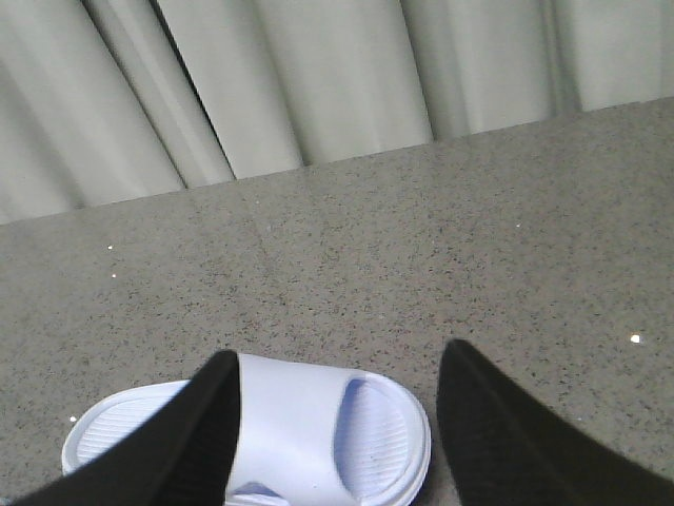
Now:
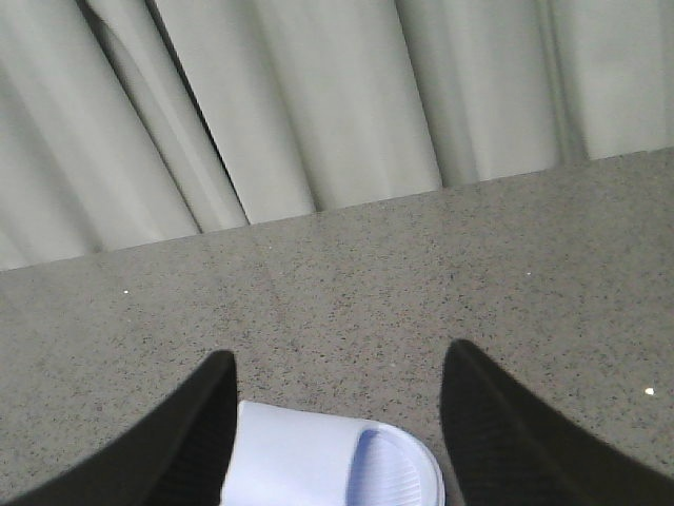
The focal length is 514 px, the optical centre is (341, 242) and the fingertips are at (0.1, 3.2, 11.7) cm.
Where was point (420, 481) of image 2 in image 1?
[406, 428]
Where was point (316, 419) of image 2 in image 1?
[304, 369]
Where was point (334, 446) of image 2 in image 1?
[322, 396]
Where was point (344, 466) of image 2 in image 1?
[332, 415]
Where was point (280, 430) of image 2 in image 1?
[268, 380]
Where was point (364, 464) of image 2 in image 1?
[351, 412]
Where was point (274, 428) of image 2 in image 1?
[261, 378]
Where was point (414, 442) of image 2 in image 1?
[401, 390]
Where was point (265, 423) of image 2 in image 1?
[254, 374]
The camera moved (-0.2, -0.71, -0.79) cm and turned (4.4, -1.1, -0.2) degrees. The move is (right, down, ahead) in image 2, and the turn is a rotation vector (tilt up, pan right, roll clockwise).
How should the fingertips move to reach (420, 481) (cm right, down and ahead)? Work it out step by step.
Same point in image 1: (406, 428)
Lens distortion: small
Without the rotation = (406, 428) rotated by (-4.4, 1.1, 0.2) degrees = (418, 475)
Parallax in y = 475 - 481 = -6 px, too small to triangulate
Estimated depth ≈ 28.8 cm
Right of the camera = (x - centre x) × depth / focal length = (420 - 341) × 28.8 / 514 = 4.4 cm
Down from the camera = (y - centre y) × depth / focal length = (481 - 242) × 28.8 / 514 = 13.4 cm
Offset = (right, down, depth) - fingertips = (4.4, 13.4, 28.8) - (0.1, 3.2, 11.7) = (4.3, 10.2, 17.1) cm
If I closed now, would that point be between the fingertips? no
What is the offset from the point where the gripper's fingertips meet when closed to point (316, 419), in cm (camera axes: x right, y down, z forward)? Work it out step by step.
Same point in image 1: (304, 369)
Lens distortion: small
Without the rotation = (304, 369) rotated by (-4.4, 1.1, 0.2) degrees = (313, 411)
Parallax in y = 411 - 419 = -8 px, too small to triangulate
Estimated depth ≈ 32.1 cm
Right of the camera = (x - centre x) × depth / focal length = (316 - 341) × 32.1 / 514 = -1.6 cm
Down from the camera = (y - centre y) × depth / focal length = (419 - 242) × 32.1 / 514 = 11.1 cm
Offset = (right, down, depth) - fingertips = (-1.6, 11.1, 32.1) - (0.1, 3.2, 11.7) = (-1.7, 7.9, 20.4) cm
If I closed now, would that point be between the fingertips? no
